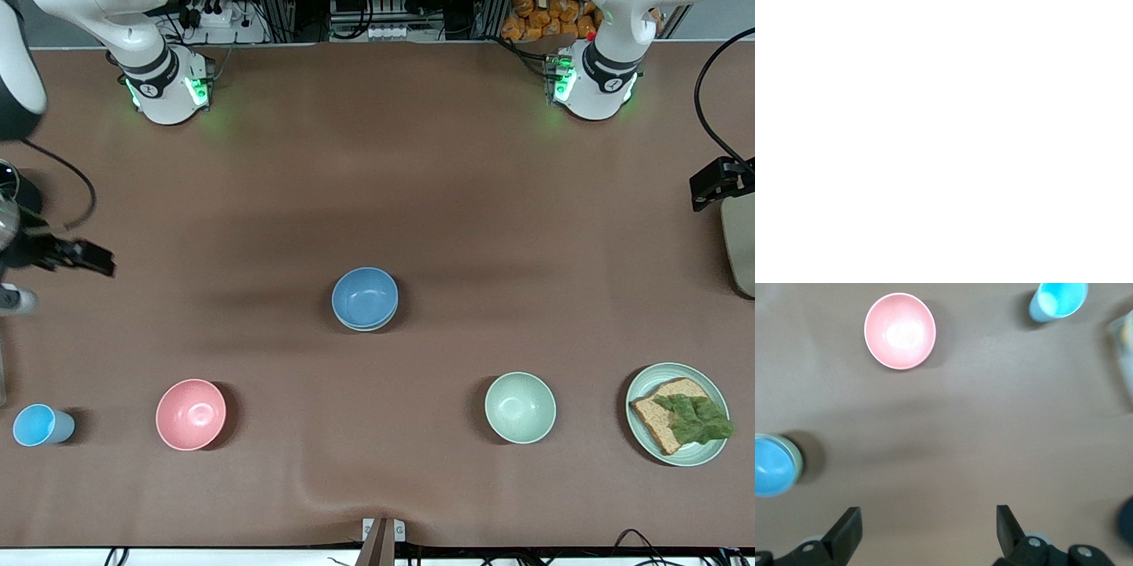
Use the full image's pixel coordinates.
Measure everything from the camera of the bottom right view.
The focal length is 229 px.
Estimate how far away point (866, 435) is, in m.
0.528
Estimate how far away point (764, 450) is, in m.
0.509
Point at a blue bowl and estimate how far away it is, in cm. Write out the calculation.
Position in the image: (768, 469)
Opposite edges: (779, 435), (779, 494)
Span in the image = 494 − 435 = 59 px
Actual span ≈ 13.0 cm
Distance = focal length × actual span / span in the image = 229 × 13.0 / 59 = 50.5 cm
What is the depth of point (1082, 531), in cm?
55.3
